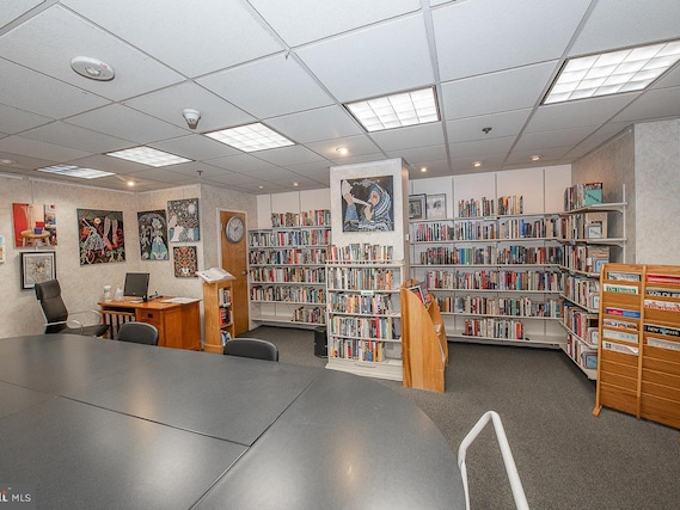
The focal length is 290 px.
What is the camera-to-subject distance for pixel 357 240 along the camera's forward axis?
4.03 meters

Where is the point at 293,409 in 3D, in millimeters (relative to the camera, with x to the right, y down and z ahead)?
(-221, 726, 1348)

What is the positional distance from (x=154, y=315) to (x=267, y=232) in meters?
2.53

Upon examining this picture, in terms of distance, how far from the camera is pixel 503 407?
285cm

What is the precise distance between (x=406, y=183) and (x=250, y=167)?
2.17 m

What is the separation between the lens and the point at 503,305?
4474 millimetres

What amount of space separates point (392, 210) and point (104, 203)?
4834mm

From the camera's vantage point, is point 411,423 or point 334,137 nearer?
point 411,423

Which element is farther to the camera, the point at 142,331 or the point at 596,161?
the point at 596,161

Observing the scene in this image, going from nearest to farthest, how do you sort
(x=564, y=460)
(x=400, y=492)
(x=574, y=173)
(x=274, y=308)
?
(x=400, y=492)
(x=564, y=460)
(x=574, y=173)
(x=274, y=308)

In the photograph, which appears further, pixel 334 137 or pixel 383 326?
pixel 383 326

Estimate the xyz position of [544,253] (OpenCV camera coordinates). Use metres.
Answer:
(3.03, -0.02, 4.31)

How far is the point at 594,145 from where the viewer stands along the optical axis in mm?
3425

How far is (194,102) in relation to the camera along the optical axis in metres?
2.07

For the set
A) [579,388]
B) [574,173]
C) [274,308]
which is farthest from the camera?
[274,308]

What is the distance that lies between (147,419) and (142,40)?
1.84 meters

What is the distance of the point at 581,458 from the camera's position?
217 cm

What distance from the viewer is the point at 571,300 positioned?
362 centimetres

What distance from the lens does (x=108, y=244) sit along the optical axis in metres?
4.87

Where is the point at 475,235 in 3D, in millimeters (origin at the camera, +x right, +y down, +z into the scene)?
(2152, -305, 4621)

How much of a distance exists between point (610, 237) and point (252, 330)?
18.9 ft

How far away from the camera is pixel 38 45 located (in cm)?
144

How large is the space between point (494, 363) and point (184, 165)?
16.0 feet
